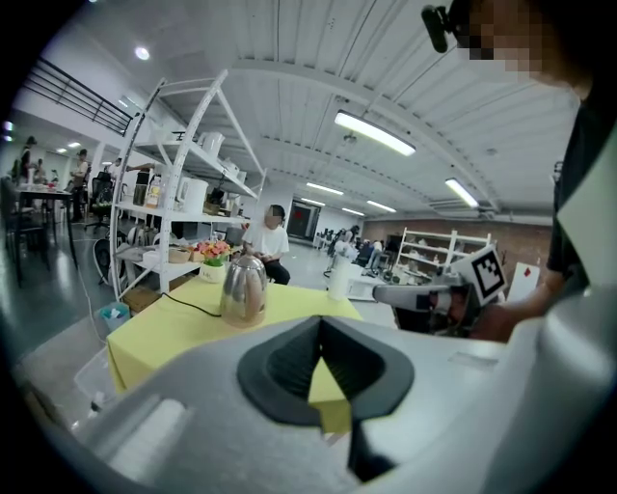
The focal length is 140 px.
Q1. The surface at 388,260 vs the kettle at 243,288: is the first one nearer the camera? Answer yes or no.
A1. No

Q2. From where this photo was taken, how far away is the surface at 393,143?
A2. 1.598 metres

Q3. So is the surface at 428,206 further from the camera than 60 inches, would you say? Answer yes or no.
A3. Yes

